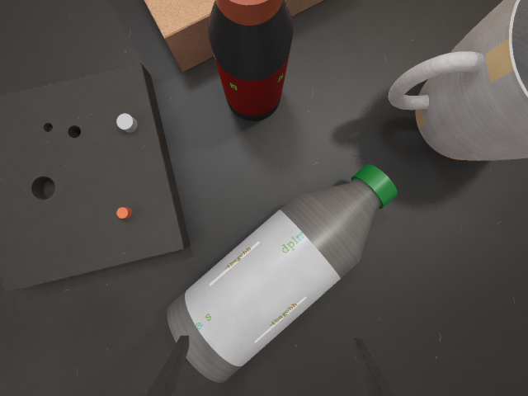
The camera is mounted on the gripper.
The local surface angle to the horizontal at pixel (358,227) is 35°.
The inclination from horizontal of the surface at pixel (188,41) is 90°.
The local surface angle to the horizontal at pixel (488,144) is 86°.
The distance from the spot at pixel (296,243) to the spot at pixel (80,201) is 6 inches.
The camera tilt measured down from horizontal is 87°.
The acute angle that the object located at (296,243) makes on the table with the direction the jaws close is 41°.
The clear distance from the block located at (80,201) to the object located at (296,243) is 1 inch.
